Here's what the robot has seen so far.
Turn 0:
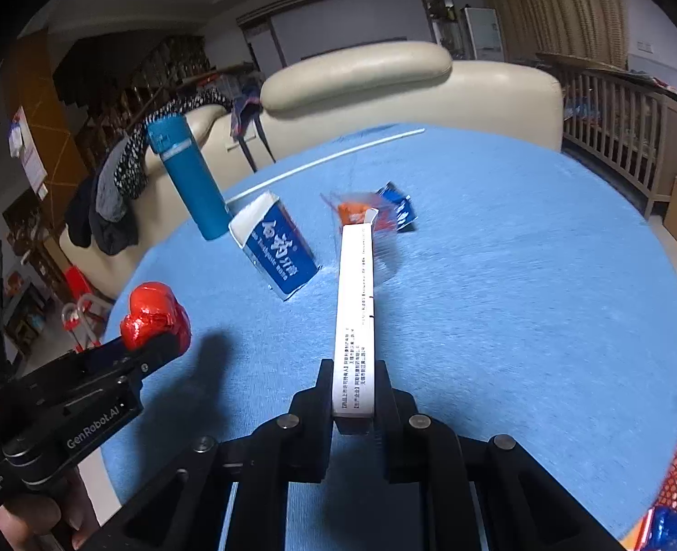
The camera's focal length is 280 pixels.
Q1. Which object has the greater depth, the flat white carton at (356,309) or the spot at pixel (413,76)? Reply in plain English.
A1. The spot at pixel (413,76), I'd say.

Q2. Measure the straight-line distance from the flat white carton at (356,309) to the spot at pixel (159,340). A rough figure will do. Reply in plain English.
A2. Looks like 128 mm.

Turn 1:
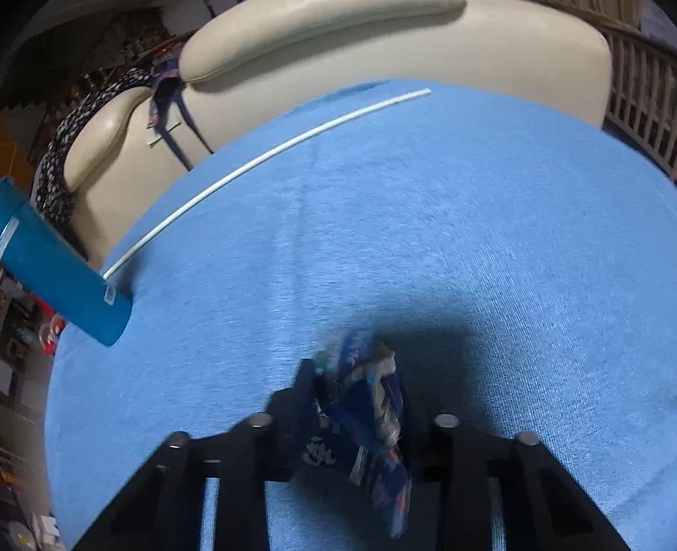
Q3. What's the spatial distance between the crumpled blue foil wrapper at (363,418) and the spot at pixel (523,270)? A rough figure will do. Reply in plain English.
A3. Approximately 129 mm.

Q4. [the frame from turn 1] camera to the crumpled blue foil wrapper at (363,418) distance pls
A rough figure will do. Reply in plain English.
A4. I'd estimate 90 mm.

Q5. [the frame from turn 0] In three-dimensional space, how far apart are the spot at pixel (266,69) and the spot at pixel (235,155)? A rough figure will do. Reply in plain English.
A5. ~4278 mm

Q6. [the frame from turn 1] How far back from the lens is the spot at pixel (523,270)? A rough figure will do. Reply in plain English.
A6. That's 143 mm.

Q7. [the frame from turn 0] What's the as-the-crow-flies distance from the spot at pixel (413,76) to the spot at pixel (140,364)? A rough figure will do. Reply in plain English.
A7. Approximately 772 mm.

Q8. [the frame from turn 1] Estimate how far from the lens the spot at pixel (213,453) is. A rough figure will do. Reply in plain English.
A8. 65 mm from the camera.

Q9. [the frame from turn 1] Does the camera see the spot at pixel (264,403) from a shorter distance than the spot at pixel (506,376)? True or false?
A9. false

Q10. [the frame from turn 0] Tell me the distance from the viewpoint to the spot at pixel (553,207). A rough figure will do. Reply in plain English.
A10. 275 mm from the camera.

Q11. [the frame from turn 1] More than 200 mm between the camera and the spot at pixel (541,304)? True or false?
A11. false

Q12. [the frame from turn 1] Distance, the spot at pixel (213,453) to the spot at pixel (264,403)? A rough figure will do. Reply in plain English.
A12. 82 mm or so.

